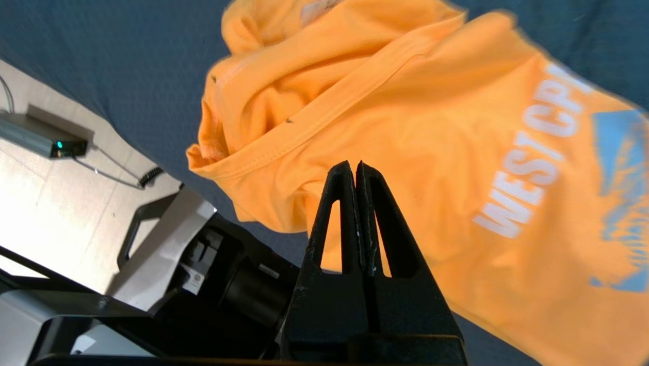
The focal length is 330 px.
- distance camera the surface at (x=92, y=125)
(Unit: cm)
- 97.2 centimeters.
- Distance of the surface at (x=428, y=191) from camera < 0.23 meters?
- Yep.
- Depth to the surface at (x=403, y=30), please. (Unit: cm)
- 17.6 centimeters.
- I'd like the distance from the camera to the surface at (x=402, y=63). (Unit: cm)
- 15.0 centimeters.
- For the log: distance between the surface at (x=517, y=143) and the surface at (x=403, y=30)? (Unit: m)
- 0.082 meters.
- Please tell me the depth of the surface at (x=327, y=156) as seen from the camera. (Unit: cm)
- 16.6 centimeters.
